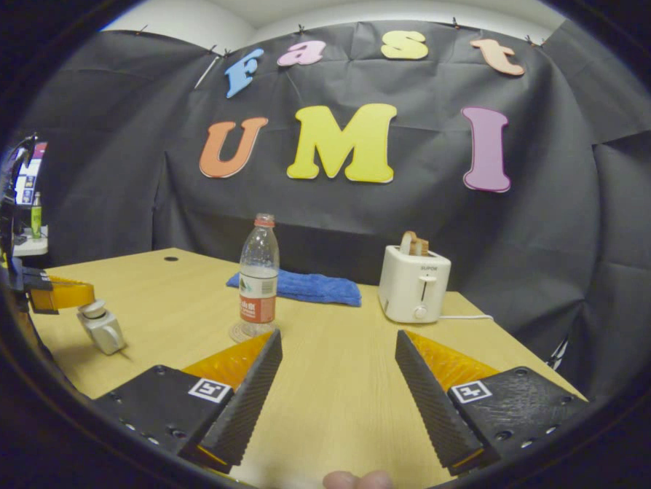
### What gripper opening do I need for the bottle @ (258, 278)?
5.7 centimeters.

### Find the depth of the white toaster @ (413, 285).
47.6 centimeters.

